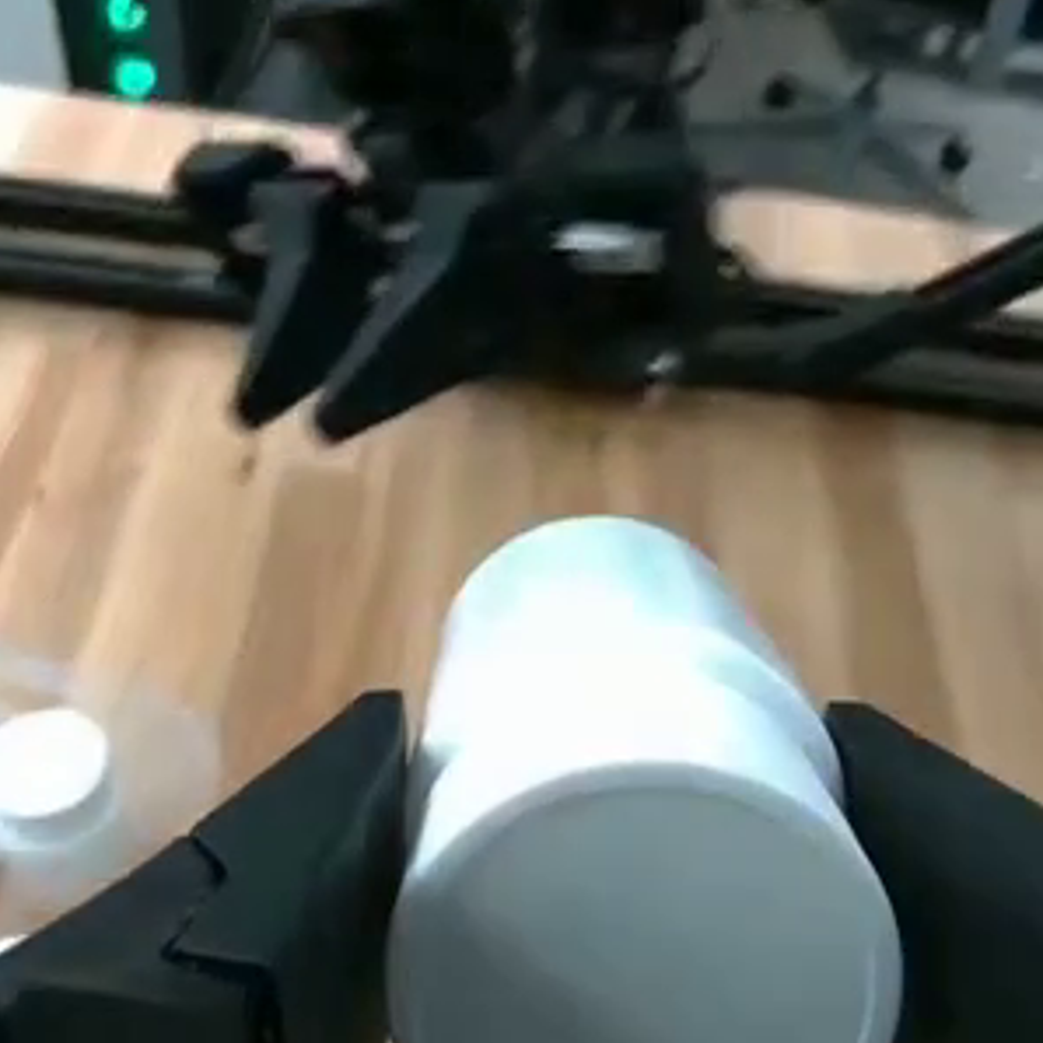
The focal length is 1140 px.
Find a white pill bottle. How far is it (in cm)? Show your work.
Position in the image: (624, 845)
Edge pixels: (411, 852), (862, 852)
Apparent size = 862 - 411 = 451 px
Actual size ≈ 3.3 cm
Depth = focal length · actual size / apparent size = 1140 · 3.3 / 451 = 8.3 cm
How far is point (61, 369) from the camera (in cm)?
54.3
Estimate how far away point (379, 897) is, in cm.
8.8
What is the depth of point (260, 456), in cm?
52.5
